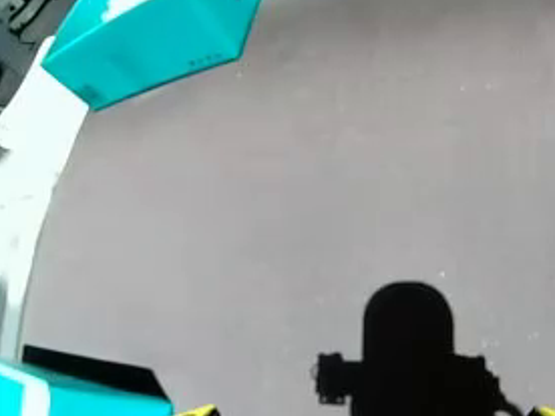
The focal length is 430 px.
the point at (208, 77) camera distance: 54.7 cm
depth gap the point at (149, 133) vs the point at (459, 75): 18.3 cm
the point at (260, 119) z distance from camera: 46.1 cm
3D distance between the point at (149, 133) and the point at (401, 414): 45.8 cm
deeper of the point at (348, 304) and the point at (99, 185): The point at (99, 185)
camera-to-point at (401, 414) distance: 26.9 cm
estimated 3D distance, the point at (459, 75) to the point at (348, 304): 24.1 cm
